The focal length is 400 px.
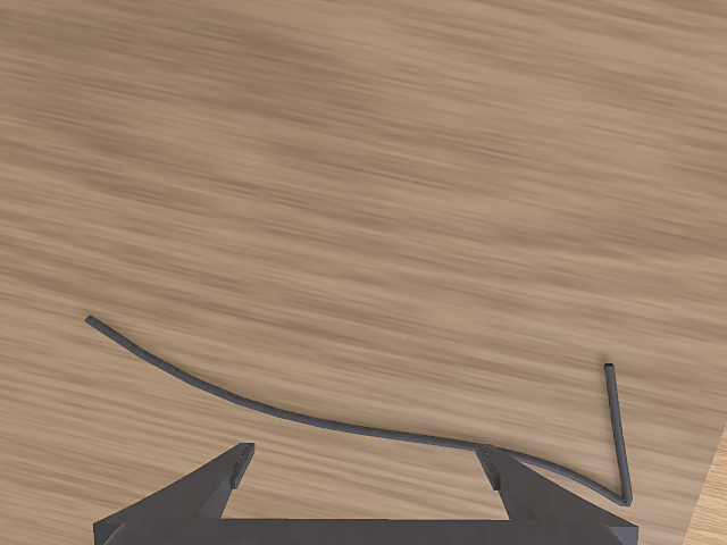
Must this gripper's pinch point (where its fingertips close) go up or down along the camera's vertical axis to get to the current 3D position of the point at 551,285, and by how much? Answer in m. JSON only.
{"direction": "up", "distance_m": 0.068}

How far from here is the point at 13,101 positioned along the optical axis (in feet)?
0.78

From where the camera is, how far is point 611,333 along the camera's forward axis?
0.24 m

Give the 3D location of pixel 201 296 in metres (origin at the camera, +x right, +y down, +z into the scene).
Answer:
(-0.100, 0.015, 0.248)

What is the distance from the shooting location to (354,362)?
0.813 ft

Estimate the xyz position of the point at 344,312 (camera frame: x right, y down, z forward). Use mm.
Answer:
(-11, 25, 244)

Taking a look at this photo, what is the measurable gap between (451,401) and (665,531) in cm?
15.9

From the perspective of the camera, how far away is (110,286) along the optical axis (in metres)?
0.25

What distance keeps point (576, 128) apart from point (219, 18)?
21.0 cm

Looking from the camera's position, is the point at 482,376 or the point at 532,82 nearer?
the point at 532,82

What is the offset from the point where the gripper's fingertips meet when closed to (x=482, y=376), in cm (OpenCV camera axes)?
(7.2, -1.2, 7.3)

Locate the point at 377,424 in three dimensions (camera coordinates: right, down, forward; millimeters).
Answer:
(9, 96, 252)

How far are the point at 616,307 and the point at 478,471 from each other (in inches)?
5.17

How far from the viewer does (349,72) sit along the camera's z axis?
22.6 cm

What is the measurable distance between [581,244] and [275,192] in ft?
0.59

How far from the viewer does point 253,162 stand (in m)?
0.24

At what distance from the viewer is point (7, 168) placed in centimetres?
24.4

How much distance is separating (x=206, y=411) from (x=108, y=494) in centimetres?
9.3

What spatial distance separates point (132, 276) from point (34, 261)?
0.06 metres

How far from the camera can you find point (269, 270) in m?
0.24

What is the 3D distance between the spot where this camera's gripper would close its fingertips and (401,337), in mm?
84

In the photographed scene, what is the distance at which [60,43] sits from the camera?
9.17 inches
